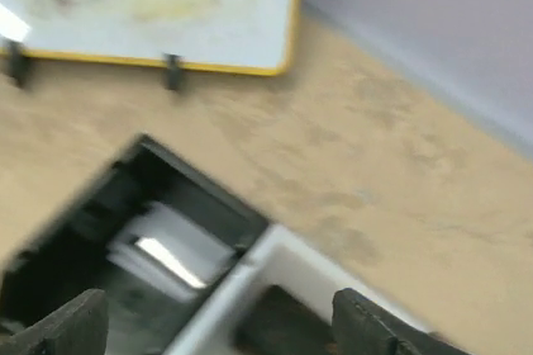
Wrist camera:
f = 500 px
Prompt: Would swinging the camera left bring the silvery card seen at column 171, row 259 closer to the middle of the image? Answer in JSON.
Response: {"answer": "yes"}

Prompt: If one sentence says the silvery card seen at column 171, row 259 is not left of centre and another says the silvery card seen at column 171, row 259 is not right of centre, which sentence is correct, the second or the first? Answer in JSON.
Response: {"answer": "the second"}

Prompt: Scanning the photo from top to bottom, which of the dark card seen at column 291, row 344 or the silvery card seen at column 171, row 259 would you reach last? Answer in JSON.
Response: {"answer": "the dark card"}

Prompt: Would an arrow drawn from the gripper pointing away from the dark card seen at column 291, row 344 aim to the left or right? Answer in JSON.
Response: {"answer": "left"}

